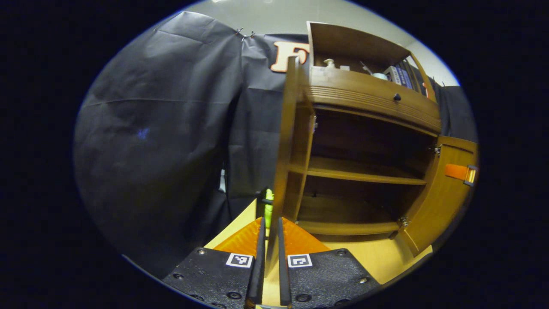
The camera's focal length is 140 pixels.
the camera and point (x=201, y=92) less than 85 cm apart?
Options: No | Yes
Yes
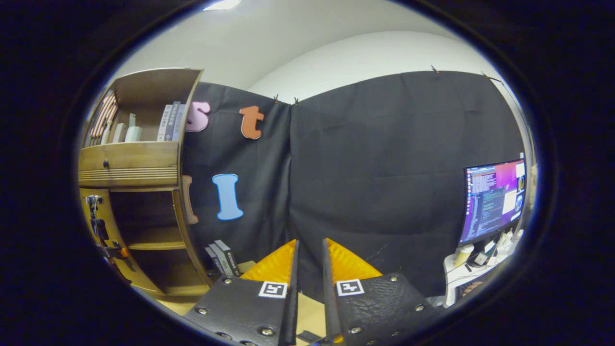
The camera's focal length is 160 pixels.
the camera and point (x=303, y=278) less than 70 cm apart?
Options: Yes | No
No
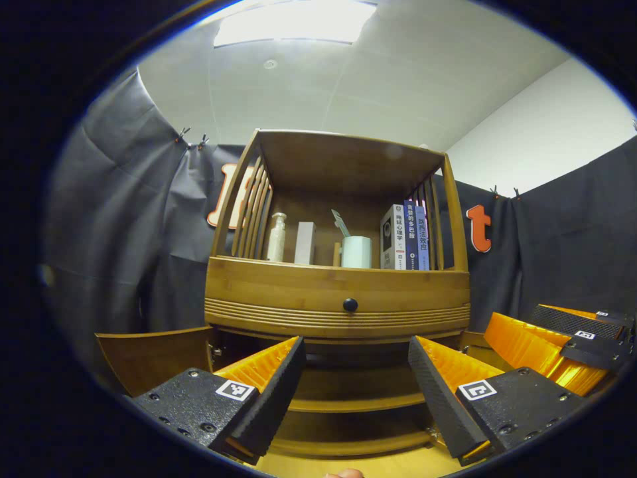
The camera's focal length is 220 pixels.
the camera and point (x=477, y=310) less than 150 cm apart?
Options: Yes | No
Yes
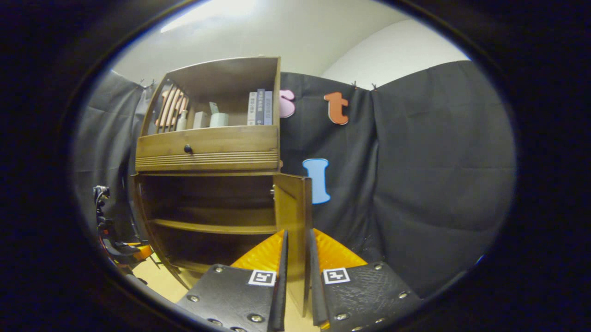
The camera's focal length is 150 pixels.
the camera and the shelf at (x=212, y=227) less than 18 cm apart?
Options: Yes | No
No
